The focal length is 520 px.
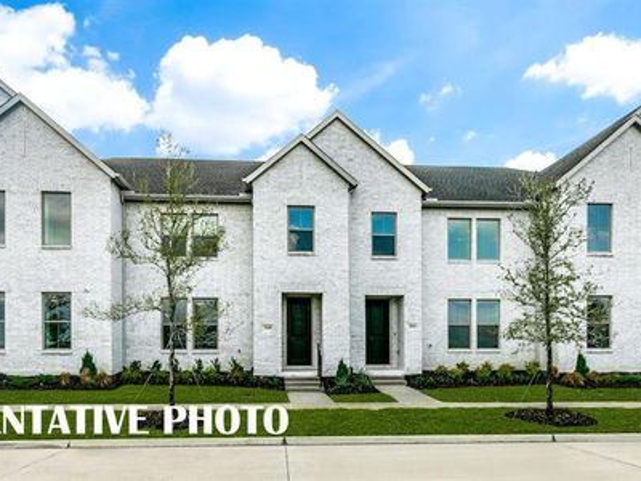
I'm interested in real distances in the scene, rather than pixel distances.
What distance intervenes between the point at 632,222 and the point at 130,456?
1865 centimetres

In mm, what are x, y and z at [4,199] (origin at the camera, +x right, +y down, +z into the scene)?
(-10457, -1348, 16709)

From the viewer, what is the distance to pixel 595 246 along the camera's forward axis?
19590mm

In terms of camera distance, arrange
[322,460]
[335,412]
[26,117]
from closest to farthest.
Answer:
[322,460] → [335,412] → [26,117]

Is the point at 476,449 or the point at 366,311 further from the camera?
the point at 366,311

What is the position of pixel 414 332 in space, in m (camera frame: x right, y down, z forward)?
(3.27, 3.24, 18.41)

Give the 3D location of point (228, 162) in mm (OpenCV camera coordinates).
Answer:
(-4114, -3451, 22908)

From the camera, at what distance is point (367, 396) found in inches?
597

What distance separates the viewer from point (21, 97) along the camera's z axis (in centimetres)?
1660

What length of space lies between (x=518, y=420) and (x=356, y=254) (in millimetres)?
8099

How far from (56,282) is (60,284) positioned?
118 millimetres

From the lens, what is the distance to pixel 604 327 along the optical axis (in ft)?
63.7

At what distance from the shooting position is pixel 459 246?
64.9 feet

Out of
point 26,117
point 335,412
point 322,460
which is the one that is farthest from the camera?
point 26,117

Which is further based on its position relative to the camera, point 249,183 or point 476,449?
point 249,183

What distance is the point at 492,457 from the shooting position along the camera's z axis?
9286 mm

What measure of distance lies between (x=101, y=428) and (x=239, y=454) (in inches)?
134

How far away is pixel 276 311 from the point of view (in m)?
17.3

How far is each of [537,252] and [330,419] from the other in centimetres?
661

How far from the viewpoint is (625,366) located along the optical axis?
19285 mm

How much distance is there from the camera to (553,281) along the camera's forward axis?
12.6 meters

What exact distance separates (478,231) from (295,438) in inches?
486

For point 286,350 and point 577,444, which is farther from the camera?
point 286,350
